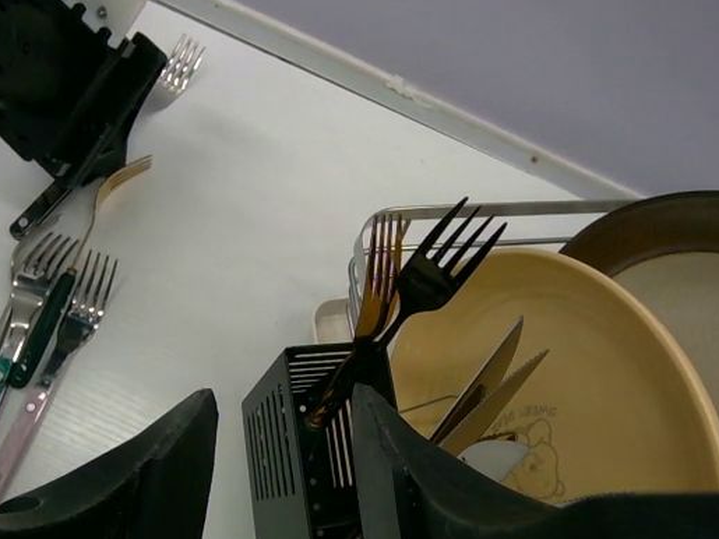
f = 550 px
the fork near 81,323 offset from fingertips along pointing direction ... 0.163 m.
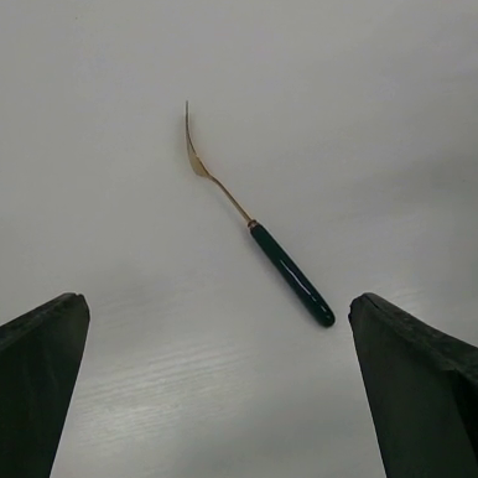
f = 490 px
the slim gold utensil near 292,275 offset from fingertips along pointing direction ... 0.107 m.
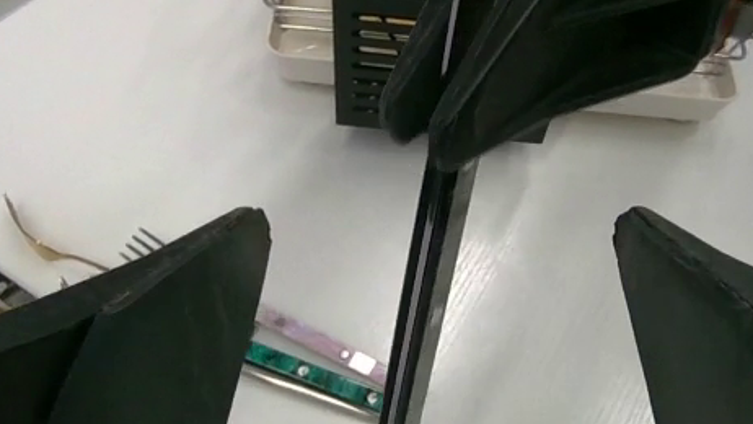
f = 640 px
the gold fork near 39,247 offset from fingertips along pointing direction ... 0.130 m.
